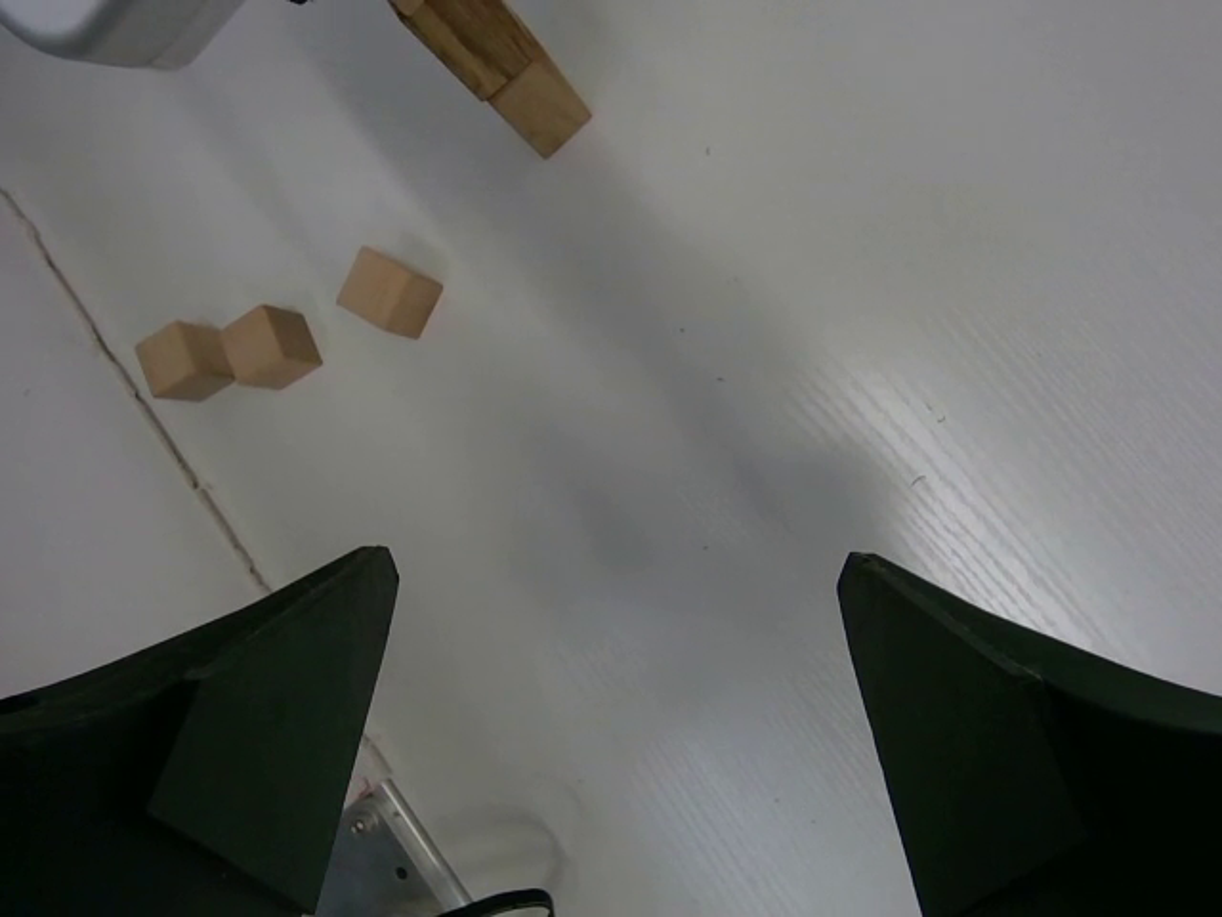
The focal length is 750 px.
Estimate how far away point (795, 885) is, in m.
0.320
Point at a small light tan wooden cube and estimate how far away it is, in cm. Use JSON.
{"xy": [270, 342], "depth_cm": 35.5}
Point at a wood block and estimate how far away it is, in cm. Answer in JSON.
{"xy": [184, 363], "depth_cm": 36.9}
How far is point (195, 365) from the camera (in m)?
0.370
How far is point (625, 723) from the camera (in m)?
0.340
